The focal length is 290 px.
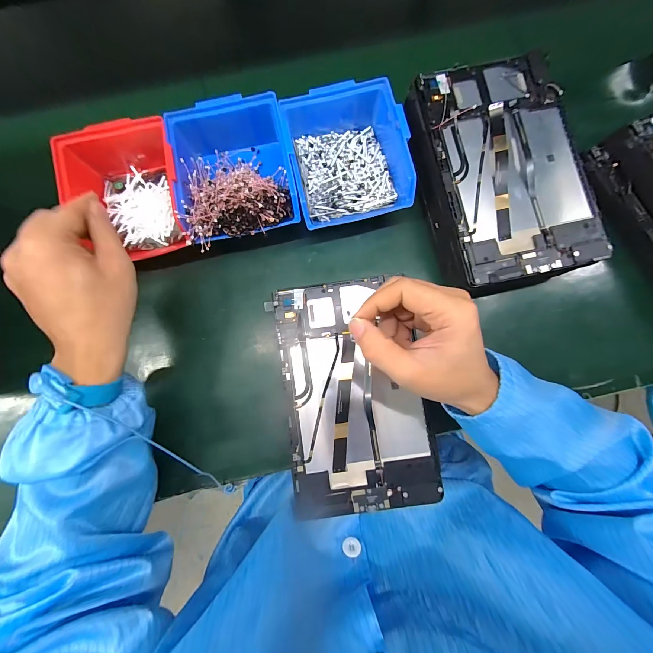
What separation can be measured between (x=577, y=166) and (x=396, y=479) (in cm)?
38.7

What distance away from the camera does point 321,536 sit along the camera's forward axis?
1.040ft

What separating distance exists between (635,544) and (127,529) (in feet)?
1.411

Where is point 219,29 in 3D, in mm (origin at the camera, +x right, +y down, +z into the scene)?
(-299, -830, 816)

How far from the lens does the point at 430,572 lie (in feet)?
0.932

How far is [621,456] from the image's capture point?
0.257 m

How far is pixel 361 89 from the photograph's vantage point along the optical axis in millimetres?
316

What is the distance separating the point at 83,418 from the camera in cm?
22.7

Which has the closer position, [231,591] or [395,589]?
[231,591]

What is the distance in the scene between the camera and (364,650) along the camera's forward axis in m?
0.198

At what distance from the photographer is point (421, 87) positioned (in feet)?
1.056

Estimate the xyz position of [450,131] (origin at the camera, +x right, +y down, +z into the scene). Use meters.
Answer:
(0.135, -0.213, 0.319)

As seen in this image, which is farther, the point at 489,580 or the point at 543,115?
the point at 543,115

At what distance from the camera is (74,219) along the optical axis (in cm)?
23.4

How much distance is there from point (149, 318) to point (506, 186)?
429 mm

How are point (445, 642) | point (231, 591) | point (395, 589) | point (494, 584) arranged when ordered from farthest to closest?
point (395, 589) > point (494, 584) > point (231, 591) > point (445, 642)

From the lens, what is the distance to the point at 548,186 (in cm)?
30.9

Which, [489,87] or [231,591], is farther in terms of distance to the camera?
[489,87]

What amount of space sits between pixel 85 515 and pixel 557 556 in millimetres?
379

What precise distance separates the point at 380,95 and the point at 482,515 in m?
0.461

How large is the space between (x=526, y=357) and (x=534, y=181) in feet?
0.626

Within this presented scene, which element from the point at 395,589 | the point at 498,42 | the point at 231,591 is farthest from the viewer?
the point at 498,42

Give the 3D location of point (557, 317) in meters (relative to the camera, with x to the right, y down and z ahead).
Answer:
(0.268, -0.010, 0.338)
